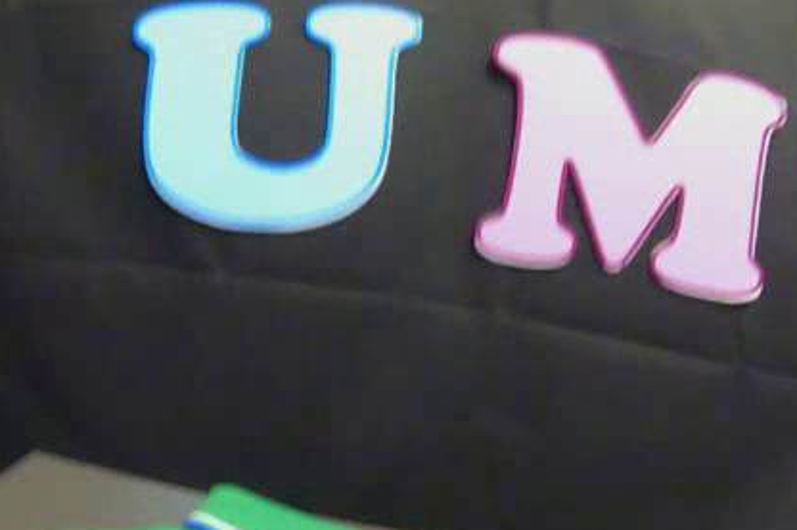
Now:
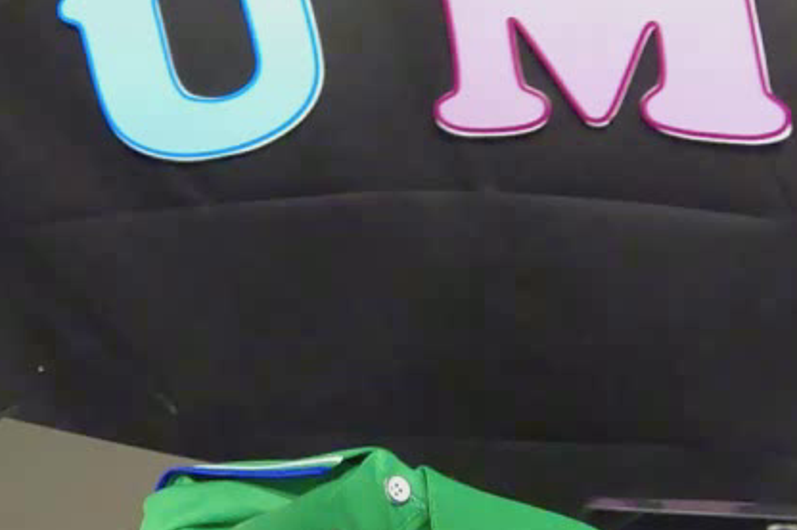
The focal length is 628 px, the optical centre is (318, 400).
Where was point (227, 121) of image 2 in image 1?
[273, 193]
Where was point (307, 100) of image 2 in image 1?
[361, 194]
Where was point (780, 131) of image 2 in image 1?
[751, 291]
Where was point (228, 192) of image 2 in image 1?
[245, 264]
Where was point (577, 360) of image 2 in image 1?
[537, 474]
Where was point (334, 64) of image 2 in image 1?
[396, 163]
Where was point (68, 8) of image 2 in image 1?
[145, 30]
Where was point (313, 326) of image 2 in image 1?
[288, 413]
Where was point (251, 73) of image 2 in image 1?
[315, 151]
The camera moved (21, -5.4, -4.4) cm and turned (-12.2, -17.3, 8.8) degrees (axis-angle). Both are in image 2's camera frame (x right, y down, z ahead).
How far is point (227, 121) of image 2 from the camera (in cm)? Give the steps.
Same point in image 1: (273, 193)
Lens distortion: too large to triangulate
Depth by eye ≈ 70.7 cm
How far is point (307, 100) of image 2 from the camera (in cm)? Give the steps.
Same point in image 1: (361, 194)
Lens distortion: too large to triangulate
Depth by eye ≈ 65.5 cm
